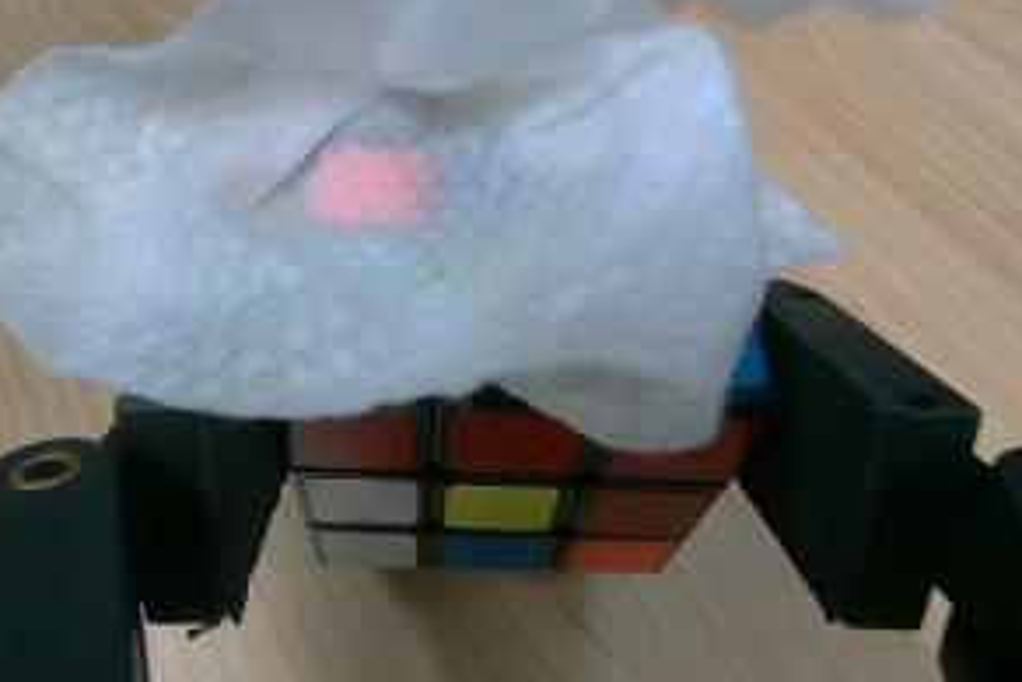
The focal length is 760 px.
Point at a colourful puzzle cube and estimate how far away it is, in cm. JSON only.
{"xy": [502, 505], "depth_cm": 9.3}
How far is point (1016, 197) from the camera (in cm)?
19.9
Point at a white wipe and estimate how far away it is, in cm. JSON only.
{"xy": [390, 264], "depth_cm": 7.1}
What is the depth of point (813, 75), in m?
0.222
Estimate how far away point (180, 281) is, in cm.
7.0
